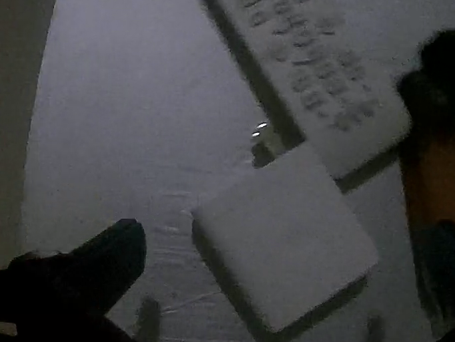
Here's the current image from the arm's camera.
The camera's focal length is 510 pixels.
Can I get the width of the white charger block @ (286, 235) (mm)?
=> 54 millimetres, roughly.
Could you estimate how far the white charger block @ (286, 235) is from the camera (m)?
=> Around 0.190 metres.
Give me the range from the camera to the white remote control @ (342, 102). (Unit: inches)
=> Looks like 8.4 inches.
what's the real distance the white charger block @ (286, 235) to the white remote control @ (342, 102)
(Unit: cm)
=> About 6.1 centimetres, straight-line.
